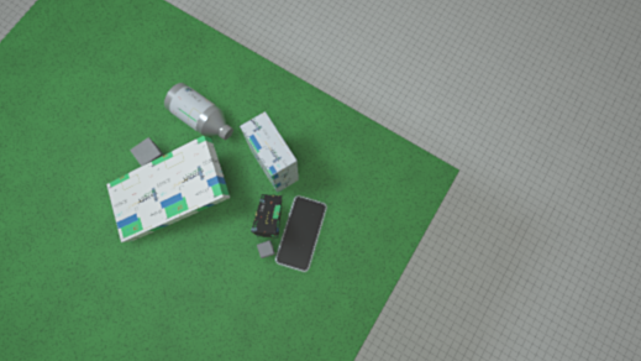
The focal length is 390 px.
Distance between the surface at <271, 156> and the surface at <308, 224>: 186 mm
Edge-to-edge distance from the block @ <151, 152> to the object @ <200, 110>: 72 mm
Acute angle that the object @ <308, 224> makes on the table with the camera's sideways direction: 74°
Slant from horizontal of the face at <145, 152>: 0°
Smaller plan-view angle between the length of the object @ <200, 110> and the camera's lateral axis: 36°
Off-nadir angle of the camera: 14°
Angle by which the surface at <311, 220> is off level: 0°
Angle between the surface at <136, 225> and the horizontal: 20°
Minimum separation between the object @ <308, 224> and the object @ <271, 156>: 30 mm
